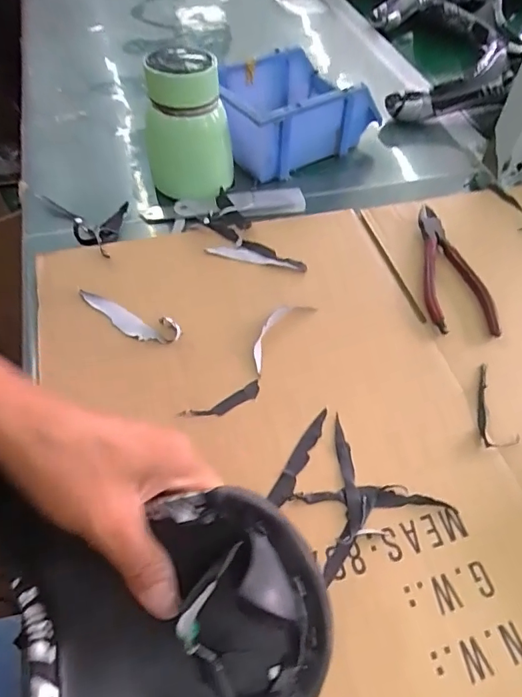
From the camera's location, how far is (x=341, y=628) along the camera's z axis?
0.258m

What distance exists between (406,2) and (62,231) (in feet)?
2.433

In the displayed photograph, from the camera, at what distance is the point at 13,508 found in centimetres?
26.9

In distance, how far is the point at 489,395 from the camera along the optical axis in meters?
0.345

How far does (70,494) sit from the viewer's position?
0.712 ft

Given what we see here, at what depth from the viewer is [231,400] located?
13.59 inches

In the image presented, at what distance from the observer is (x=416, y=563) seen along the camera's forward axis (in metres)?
0.279

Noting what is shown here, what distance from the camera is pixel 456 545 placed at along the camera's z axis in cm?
28.5

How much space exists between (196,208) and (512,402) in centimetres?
33.2

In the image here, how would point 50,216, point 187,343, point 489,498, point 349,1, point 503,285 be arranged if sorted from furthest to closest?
point 349,1, point 50,216, point 503,285, point 187,343, point 489,498

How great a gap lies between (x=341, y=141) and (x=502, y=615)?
480mm

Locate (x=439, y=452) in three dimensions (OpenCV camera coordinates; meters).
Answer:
(0.123, 0.072, 0.323)

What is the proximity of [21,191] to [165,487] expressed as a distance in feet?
1.332

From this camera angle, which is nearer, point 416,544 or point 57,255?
point 416,544

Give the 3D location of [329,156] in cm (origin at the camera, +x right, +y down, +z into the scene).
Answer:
(8.0, -22.0, 55.0)

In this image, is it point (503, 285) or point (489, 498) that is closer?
point (489, 498)

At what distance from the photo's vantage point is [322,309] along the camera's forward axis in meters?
0.396

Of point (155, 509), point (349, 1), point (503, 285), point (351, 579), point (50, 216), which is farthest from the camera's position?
point (349, 1)

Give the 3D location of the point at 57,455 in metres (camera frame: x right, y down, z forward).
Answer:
(-0.088, 0.047, 0.216)

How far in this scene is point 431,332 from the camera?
383mm

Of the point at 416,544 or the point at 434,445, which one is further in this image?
the point at 434,445

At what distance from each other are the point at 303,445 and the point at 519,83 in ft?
1.406

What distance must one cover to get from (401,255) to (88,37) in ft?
2.438
